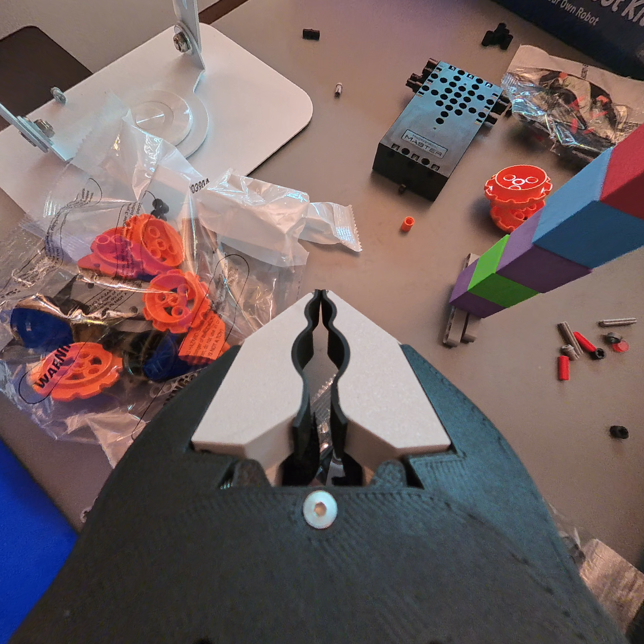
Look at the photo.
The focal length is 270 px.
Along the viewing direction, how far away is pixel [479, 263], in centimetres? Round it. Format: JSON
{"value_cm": 16}
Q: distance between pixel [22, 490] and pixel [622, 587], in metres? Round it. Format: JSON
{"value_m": 0.32}
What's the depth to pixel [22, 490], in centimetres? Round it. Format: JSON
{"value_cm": 14}
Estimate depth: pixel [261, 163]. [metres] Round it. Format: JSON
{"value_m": 0.22}
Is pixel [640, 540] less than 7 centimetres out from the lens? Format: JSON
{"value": false}
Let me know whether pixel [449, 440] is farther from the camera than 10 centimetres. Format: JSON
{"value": false}
